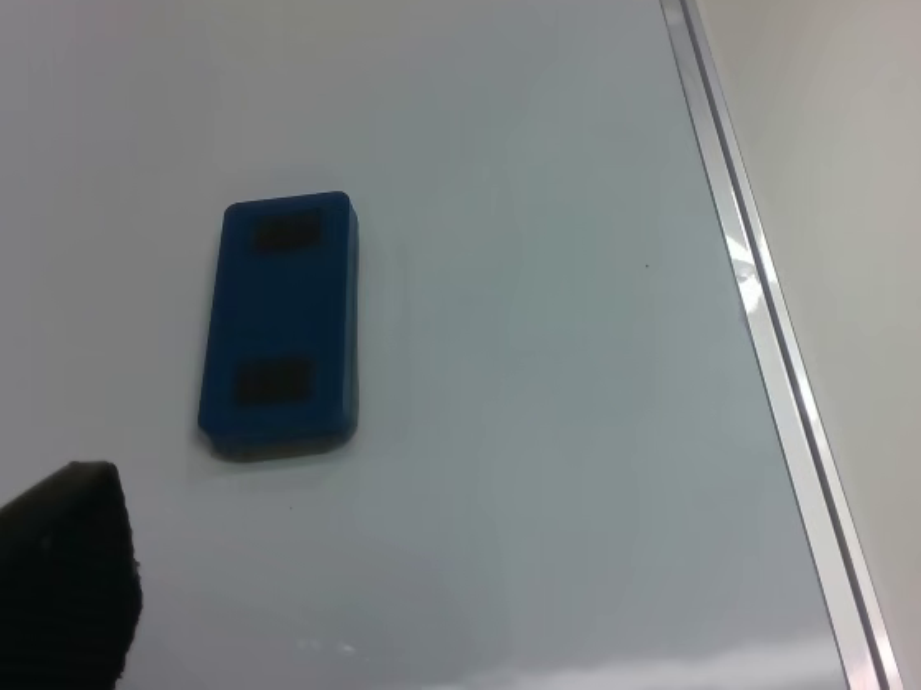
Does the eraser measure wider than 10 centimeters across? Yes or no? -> No
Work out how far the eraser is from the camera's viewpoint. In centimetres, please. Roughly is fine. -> 40 centimeters
